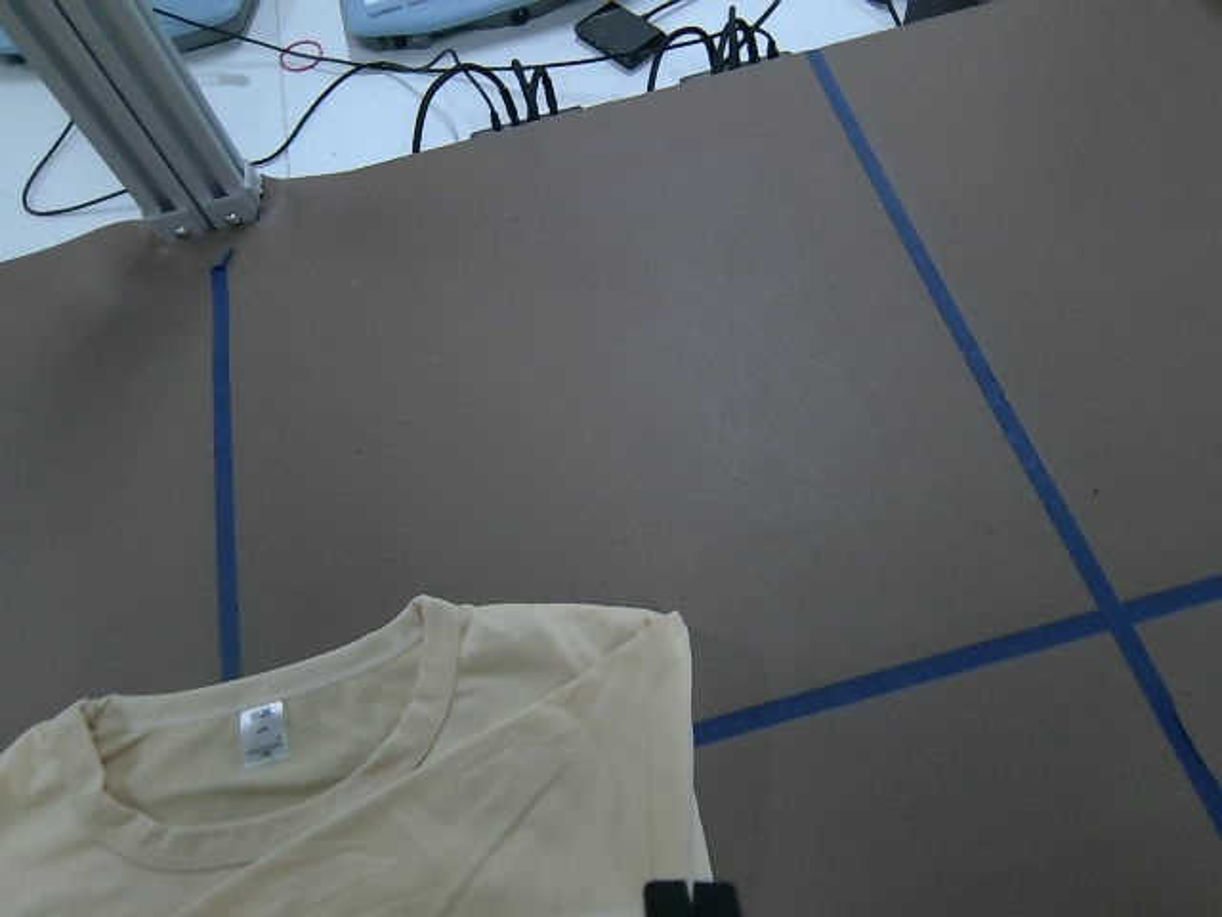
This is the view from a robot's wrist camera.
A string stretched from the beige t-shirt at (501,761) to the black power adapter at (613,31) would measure 625 millimetres.
